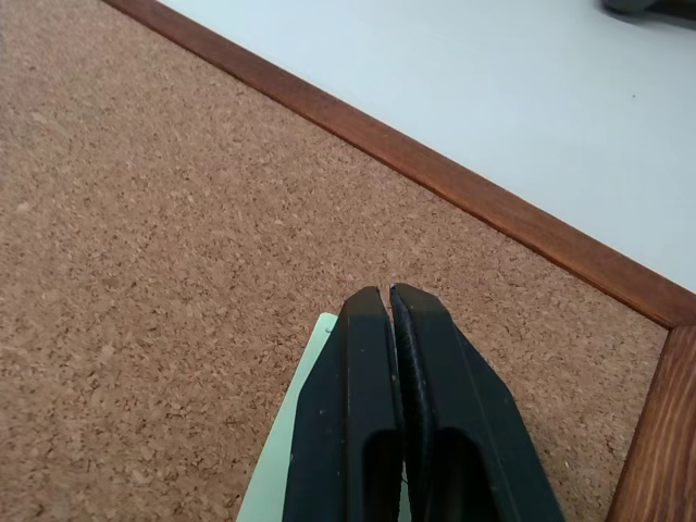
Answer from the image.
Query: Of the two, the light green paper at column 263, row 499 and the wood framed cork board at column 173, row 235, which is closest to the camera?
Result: the light green paper
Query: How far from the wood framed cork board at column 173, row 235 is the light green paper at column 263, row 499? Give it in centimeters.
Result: 8 cm
